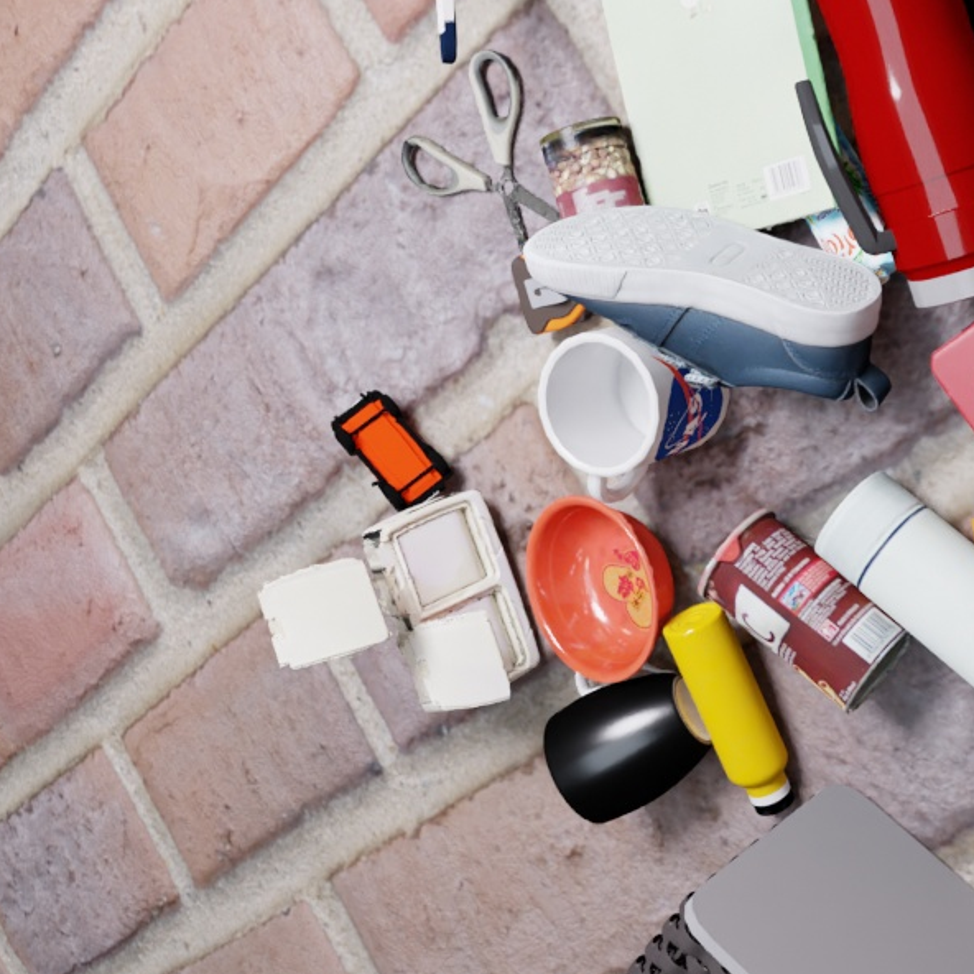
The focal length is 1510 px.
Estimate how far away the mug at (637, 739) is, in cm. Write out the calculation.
Edge pixels: (551, 778), (696, 709)
Real size parallel to the image plane ≈ 11.1 cm
Apparent size = √((696 - 551)² + (778 - 709)²) = 161 px
Depth = focal length · real size / apparent size = 1510 · 11.1 / 161 = 104.1 cm
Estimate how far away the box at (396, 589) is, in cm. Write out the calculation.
Edge pixels: (279, 663), (516, 578)
Real size parallel to the image plane ≈ 17.2 cm
Apparent size = √((516 - 279)² + (663 - 578)²) = 252 px
Depth = focal length · real size / apparent size = 1510 · 17.2 / 252 = 103.1 cm
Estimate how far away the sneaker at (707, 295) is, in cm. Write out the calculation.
Edge pixels: (525, 263), (889, 381)
Real size parallel to the image plane ≈ 23.1 cm
Apparent size = √((889 - 525)² + (381 - 263)²) = 383 px
Depth = focal length · real size / apparent size = 1510 · 23.1 / 383 = 91.1 cm
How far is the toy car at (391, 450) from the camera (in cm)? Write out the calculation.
Edge pixels: (358, 399), (438, 495)
Real size parallel to the image plane ≈ 9.4 cm
Apparent size = √((438 - 358)² + (495 - 399)²) = 125 px
Depth = focal length · real size / apparent size = 1510 · 9.4 / 125 = 113.6 cm
